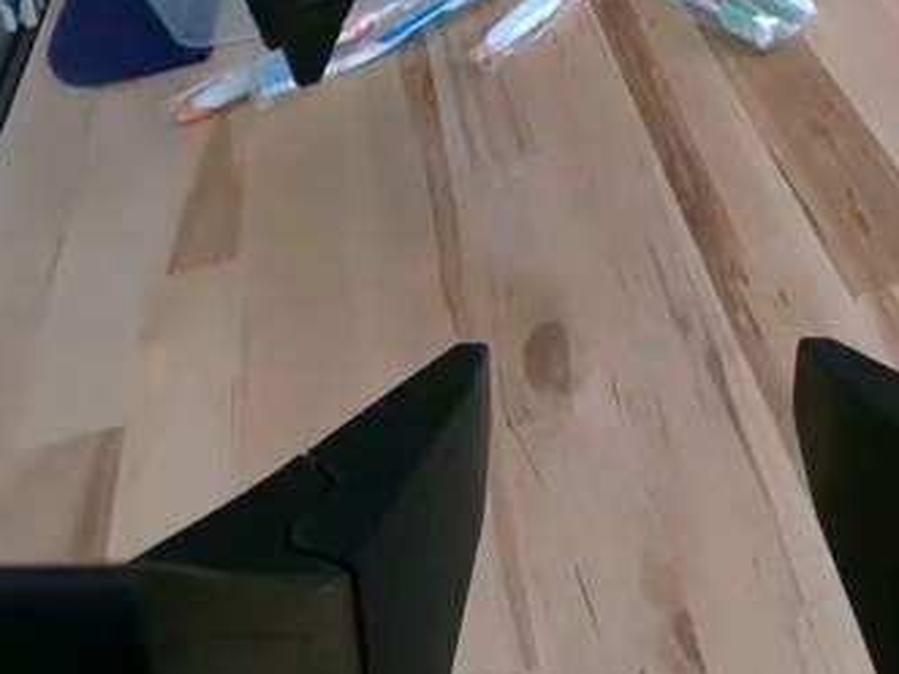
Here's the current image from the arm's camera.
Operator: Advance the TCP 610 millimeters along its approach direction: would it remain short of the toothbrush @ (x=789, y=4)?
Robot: No.
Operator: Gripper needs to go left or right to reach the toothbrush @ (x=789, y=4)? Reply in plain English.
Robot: Going by the photo, right.
